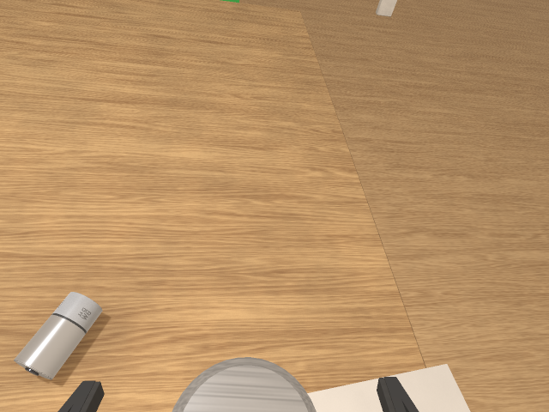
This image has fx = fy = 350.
Estimate the distance between the camera and the battery at <59, 336>. Measure in cm. Around 22.3 cm
From the camera, how far is the spot at <165, 252>? Measure in cm. Around 30.2 cm
At what distance from the camera does the spot at <53, 130> appear? Measure in cm. Around 37.6 cm
How far back from the lens is the spot at <50, 305>? Measure in cm. Around 25.8 cm
Which has more distance from the camera: the spot at <322, 81> or the spot at <539, 177>? The spot at <539, 177>
